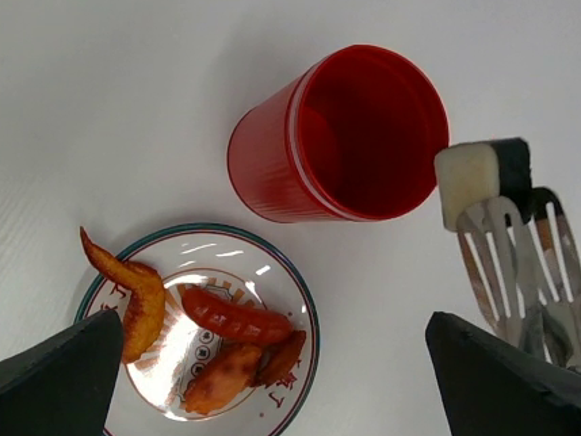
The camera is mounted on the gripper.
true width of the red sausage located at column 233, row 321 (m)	0.028
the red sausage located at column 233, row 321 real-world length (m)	0.090
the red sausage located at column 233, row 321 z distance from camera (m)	0.415
